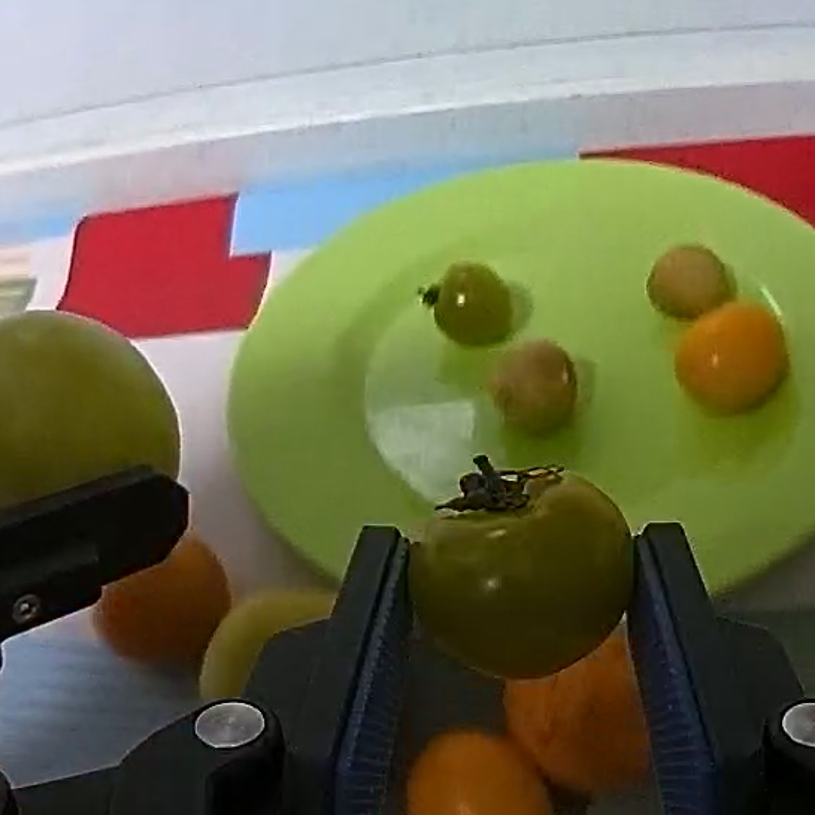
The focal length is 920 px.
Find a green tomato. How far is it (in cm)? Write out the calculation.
Pixel: (521, 566)
Edge pixels: (463, 662), (584, 481)
Size in the image = √((584 - 463)² + (662 - 481)²) = 218 px
Actual size ≈ 2.7 cm
Distance = focal length × actual size / size in the image = 920 × 2.7 / 218 = 11.4 cm
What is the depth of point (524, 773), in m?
0.185
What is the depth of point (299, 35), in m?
0.390
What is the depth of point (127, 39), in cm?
38.7
